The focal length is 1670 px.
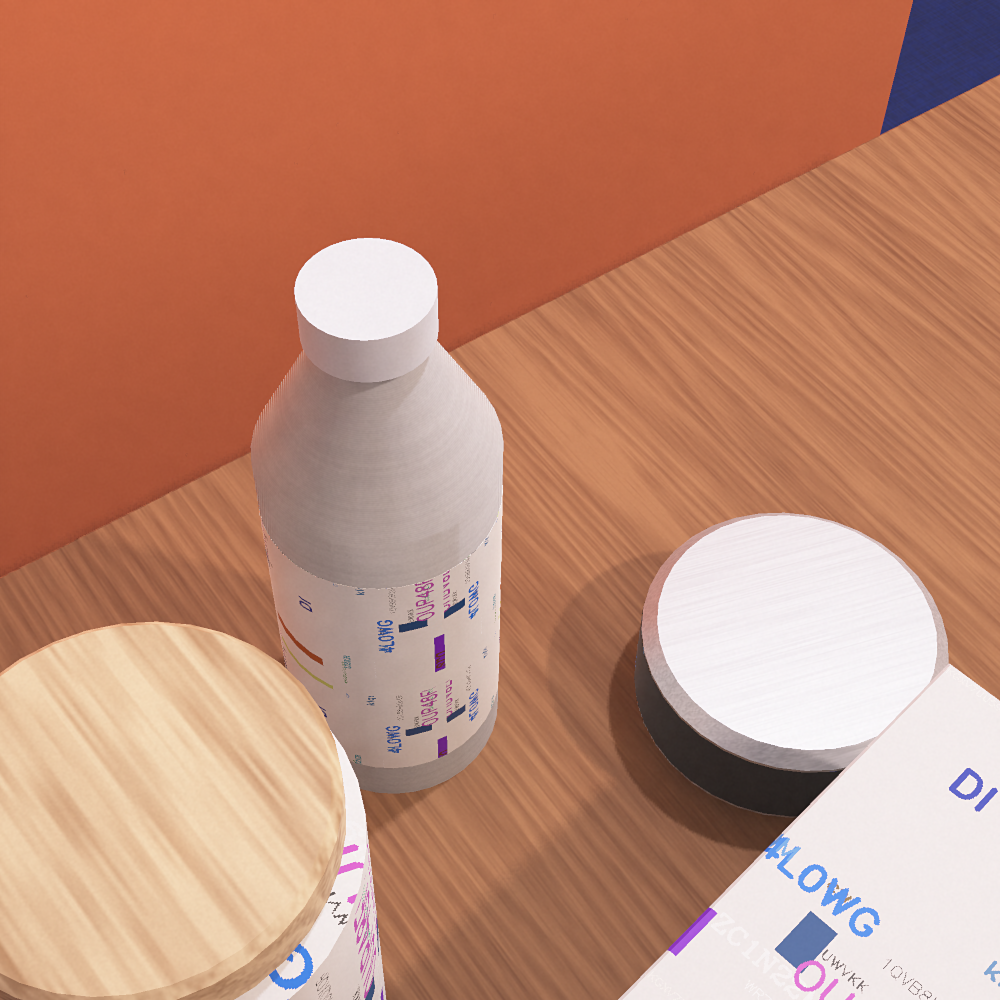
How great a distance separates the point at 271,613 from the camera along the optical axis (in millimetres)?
505

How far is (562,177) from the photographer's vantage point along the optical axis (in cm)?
81.9

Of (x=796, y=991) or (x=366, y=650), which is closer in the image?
(x=796, y=991)

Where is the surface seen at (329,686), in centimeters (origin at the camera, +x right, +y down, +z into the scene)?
(-4.4, 4.8, 43.0)

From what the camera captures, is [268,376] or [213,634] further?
[268,376]

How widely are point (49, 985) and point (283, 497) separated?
12.8 centimetres

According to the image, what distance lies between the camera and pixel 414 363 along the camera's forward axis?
35.4 centimetres

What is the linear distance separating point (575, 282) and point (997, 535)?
0.400 metres

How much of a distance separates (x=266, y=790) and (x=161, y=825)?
20 millimetres

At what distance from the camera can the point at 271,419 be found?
38.1 cm

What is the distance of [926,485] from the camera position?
53.8cm

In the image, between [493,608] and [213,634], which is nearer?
[213,634]

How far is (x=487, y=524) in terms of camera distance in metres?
0.394

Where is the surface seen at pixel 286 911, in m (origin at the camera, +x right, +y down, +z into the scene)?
(-0.038, 0.072, 0.295)

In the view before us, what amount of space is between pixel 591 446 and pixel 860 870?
21.6cm

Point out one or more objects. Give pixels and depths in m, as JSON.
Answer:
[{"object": "can", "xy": [780, 656], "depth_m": 0.457}]

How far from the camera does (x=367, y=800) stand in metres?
0.467

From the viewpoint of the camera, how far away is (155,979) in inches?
11.28
